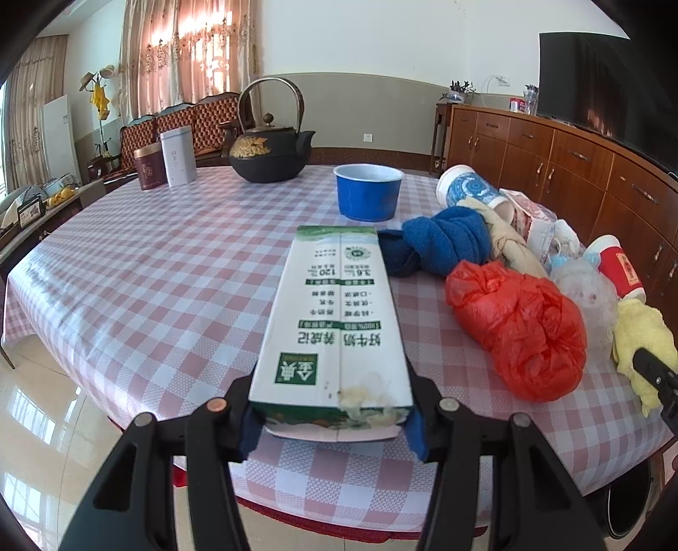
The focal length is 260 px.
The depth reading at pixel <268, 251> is 23 cm.
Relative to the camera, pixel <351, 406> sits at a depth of 7 cm.
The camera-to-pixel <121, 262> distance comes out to 22 cm.
